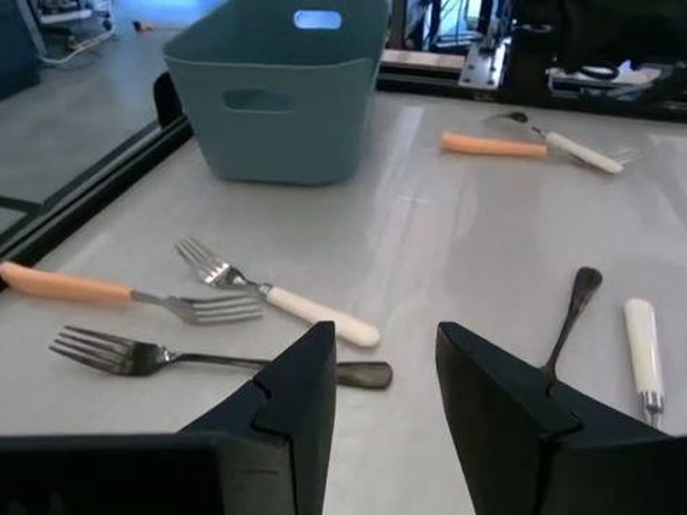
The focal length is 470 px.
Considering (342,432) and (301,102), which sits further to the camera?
(301,102)

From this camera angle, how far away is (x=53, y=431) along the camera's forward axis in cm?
26.4

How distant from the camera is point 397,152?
516 mm

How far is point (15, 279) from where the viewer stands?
0.337m

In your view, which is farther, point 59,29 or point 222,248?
point 59,29

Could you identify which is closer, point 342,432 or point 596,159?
point 342,432

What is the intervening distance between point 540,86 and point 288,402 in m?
0.629

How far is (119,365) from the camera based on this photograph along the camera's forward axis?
0.290 metres

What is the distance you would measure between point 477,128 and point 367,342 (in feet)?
1.191

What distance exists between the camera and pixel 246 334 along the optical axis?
1.050ft

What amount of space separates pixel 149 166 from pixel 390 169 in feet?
0.821

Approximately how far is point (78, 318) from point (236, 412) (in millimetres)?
320

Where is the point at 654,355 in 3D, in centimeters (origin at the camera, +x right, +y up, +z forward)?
(20.3, -6.4, 29.9)

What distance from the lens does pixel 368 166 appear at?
493mm

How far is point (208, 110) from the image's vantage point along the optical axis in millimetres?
401

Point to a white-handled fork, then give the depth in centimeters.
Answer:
(275, 292), 33.7 centimeters

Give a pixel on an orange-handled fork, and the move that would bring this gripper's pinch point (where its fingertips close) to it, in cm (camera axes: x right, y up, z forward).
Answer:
(109, 291), offset (-17.7, -0.4, 21.9)

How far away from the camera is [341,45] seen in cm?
58.4

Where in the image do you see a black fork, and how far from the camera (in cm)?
(211, 362), 29.8 cm

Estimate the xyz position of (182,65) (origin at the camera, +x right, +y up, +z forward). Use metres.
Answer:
(-0.130, 0.155, 0.373)
